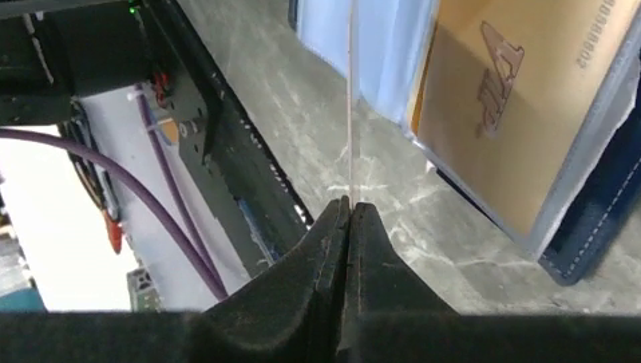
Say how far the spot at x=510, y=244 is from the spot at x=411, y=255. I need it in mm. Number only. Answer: 60
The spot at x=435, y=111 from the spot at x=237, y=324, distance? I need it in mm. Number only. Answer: 120
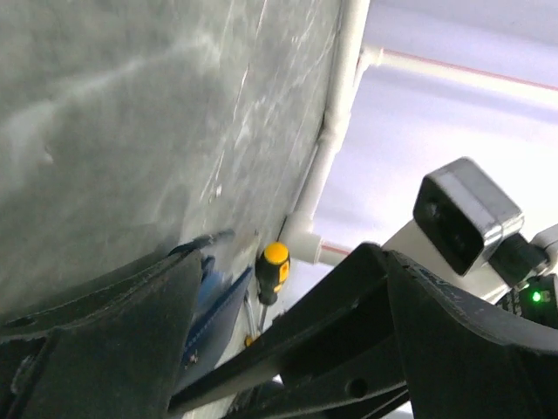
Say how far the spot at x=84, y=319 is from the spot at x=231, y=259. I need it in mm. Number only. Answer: 182
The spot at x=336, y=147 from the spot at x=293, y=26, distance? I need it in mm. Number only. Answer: 269
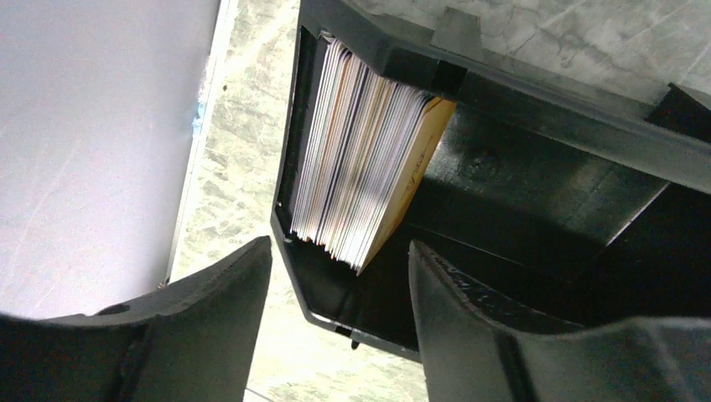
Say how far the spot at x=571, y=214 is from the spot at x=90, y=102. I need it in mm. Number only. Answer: 230
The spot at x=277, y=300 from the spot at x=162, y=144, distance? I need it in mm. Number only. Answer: 145
